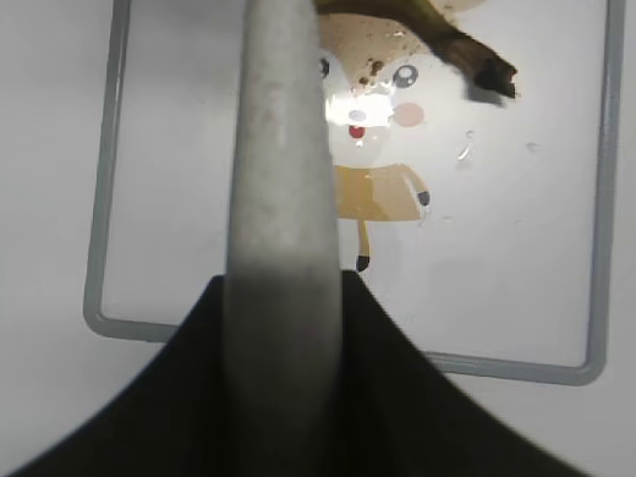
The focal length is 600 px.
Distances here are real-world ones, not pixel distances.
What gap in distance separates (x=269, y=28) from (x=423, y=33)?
0.554 ft

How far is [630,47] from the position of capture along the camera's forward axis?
0.263 meters

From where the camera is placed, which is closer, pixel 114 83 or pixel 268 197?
pixel 268 197

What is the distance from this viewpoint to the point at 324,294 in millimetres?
91

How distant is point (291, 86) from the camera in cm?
10.0

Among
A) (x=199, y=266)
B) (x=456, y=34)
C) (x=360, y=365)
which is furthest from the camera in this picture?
(x=199, y=266)

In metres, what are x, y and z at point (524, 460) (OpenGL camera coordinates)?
(0.022, -0.023, -0.066)

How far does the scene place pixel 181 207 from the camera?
0.890ft

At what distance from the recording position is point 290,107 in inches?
3.87

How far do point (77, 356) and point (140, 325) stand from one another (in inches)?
1.40

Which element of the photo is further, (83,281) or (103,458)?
(83,281)

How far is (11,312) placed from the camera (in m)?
0.281

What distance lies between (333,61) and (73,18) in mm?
124

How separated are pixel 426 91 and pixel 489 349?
0.379 ft

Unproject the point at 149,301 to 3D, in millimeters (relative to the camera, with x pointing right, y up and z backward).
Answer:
(-77, -29, -273)

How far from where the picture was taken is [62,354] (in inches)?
11.05

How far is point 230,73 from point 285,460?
213 mm

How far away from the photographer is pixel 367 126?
266mm

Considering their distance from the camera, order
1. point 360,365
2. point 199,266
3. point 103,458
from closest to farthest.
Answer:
point 103,458 → point 360,365 → point 199,266

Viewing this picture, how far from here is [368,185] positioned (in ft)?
0.876

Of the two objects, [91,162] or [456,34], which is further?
[91,162]

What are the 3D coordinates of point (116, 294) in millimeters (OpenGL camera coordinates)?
(-92, -25, -274)
